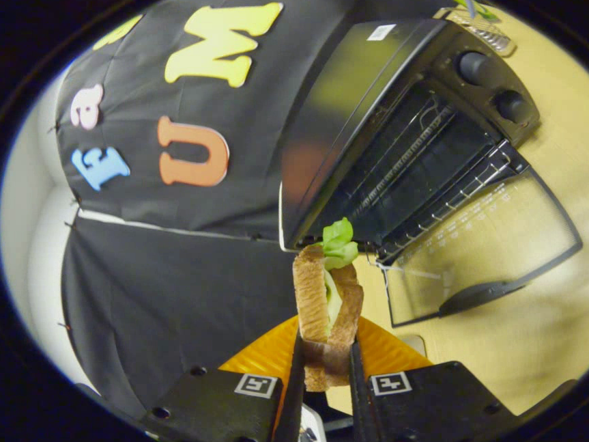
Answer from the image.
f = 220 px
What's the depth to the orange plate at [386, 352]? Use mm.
76 mm
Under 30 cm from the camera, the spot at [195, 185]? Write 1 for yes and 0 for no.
0
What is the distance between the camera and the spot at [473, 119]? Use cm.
12.9 cm
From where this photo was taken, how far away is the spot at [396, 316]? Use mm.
310 mm
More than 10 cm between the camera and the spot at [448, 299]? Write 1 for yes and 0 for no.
1
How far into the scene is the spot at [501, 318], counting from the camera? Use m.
0.139 m
